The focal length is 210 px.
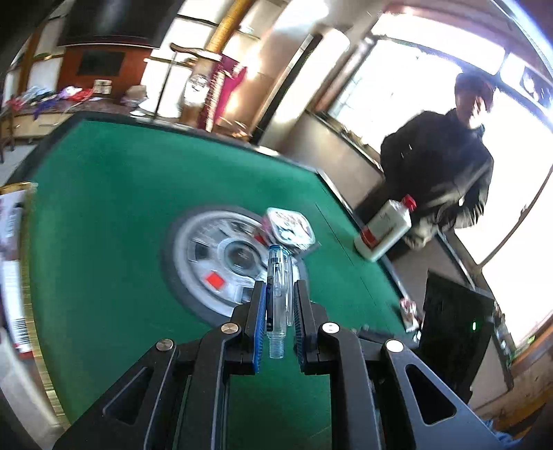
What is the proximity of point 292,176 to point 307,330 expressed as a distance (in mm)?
599

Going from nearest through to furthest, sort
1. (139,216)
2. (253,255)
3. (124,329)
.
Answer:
(124,329), (139,216), (253,255)

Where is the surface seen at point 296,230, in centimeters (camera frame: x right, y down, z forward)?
(3.2, -0.6, 37.0)

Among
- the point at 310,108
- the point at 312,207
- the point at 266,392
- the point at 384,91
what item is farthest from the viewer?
the point at 310,108

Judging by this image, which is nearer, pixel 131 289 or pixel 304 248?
pixel 131 289

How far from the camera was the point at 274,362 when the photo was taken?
22.0 cm

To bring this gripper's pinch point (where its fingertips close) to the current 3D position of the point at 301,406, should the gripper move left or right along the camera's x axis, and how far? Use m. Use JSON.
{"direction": "right", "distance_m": 0.028}

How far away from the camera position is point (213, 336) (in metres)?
0.07

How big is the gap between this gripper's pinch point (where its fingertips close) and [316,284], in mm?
238

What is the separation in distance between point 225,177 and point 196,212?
14.4cm

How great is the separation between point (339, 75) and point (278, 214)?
1.97 meters

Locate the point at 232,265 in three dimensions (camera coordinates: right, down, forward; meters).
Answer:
(-0.063, 0.044, 0.292)

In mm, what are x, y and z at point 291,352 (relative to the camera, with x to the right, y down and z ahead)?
(18, 150, 240)

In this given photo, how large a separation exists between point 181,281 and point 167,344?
0.18 meters

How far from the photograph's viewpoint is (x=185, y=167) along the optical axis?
392 millimetres

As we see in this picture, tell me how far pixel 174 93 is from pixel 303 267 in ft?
6.95

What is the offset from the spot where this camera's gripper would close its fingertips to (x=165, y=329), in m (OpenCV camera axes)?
(-0.117, 0.065, 0.054)

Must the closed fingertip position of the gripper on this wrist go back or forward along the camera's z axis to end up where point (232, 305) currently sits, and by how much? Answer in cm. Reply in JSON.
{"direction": "forward", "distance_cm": 11.8}

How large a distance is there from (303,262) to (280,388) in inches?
8.78

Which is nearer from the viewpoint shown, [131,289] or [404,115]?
[131,289]

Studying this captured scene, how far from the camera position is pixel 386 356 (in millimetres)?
61

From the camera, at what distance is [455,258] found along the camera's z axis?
89.4 cm

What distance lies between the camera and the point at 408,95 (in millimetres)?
1130

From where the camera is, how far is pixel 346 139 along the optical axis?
59.33 inches

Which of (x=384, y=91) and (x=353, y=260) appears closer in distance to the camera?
(x=353, y=260)

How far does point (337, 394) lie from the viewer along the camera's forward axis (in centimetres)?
5.0

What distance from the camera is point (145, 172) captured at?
32.2cm
